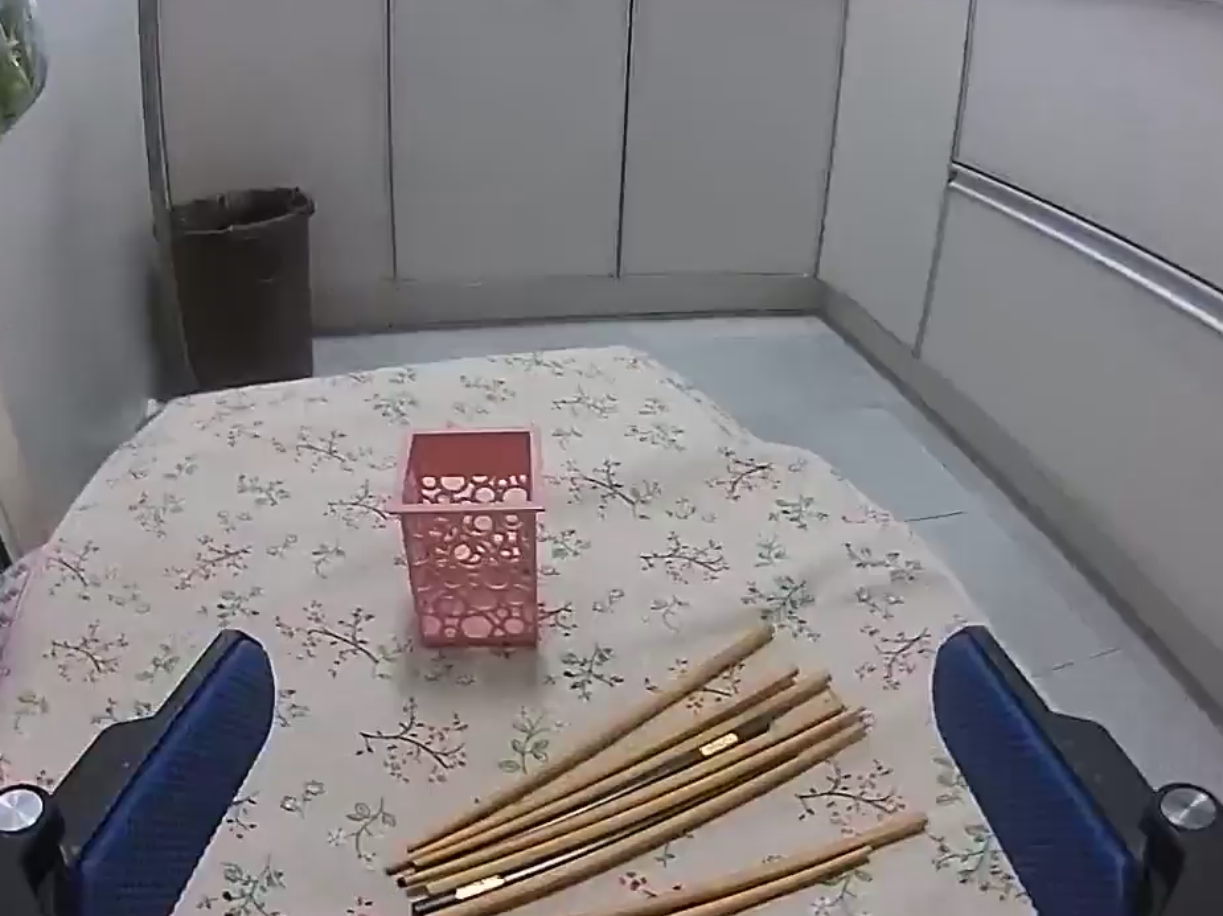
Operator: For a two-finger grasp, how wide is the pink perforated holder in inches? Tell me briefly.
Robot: 2.7 inches wide.
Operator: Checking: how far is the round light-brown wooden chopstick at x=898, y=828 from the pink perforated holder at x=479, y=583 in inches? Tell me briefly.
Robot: I'd say 9.9 inches.
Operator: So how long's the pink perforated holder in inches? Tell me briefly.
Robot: close to 4.9 inches
